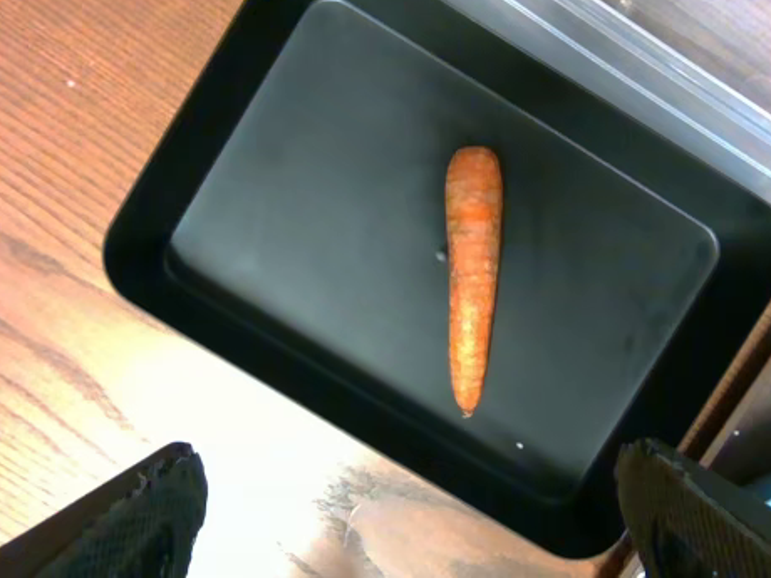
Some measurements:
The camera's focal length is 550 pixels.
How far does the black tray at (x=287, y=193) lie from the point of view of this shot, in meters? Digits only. 0.276
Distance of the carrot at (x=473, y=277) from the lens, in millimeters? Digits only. 256
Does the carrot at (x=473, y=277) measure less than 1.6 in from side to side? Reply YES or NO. YES
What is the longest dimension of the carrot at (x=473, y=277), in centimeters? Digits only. 12.9
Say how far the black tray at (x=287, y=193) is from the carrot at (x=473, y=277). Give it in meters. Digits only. 0.103
